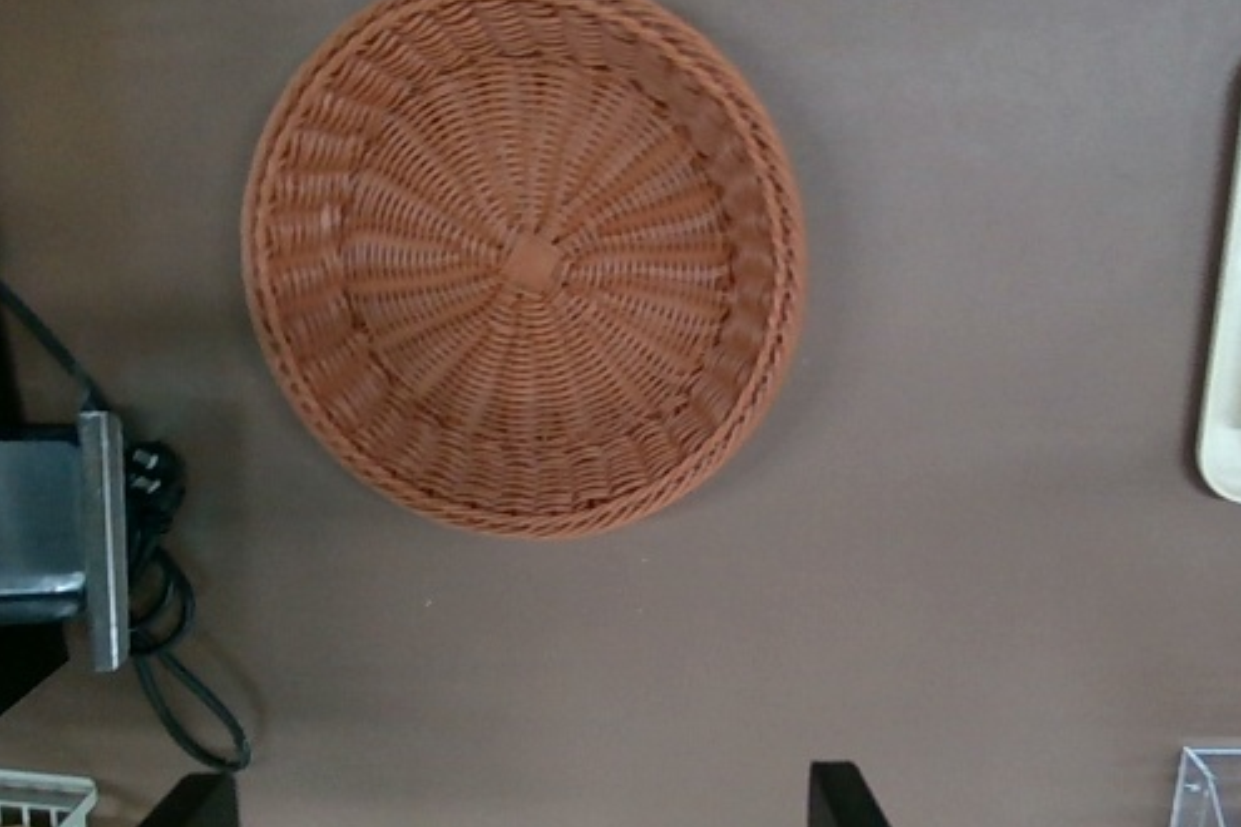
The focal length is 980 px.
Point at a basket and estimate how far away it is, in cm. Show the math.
Pixel: (525, 249)
Edges: (244, 253), (803, 253)
Size in pixels = 803 - 244 = 559 px
Actual size ~ 29.0 cm
Depth = focal length * actual size / size in pixels = 980 * 29.0 / 559 = 50.8 cm
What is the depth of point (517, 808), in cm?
66.3
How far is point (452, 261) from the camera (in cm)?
54.2
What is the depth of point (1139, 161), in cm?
53.0
